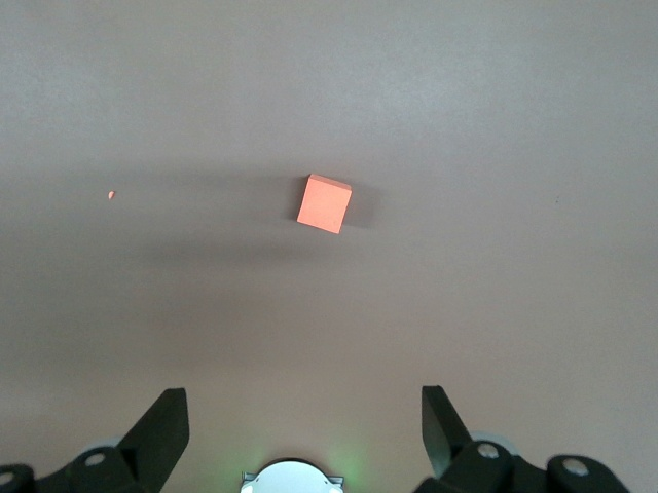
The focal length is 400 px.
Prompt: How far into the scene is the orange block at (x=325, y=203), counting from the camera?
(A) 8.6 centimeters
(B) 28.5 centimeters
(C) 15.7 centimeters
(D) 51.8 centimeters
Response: (D) 51.8 centimeters

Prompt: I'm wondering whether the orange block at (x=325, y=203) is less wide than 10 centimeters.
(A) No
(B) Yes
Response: (B) Yes

